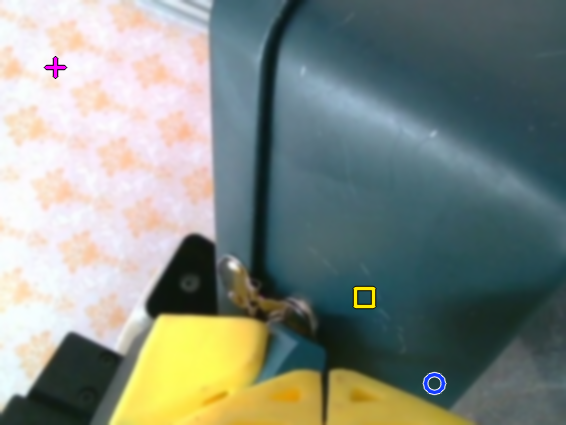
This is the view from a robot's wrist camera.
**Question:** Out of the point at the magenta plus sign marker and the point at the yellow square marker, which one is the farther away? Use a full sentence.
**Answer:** Of the point at the magenta plus sign marker and the point at the yellow square marker, the one sitting further away is the point at the magenta plus sign marker.

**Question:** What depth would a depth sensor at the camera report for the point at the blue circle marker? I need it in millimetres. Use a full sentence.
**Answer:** The point at the blue circle marker lies at roughly 109 millimeters from the camera.

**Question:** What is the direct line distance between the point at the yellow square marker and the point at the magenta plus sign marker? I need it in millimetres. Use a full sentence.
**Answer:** The 3D distance between the point at the yellow square marker and the point at the magenta plus sign marker comes to 748 millimeters.

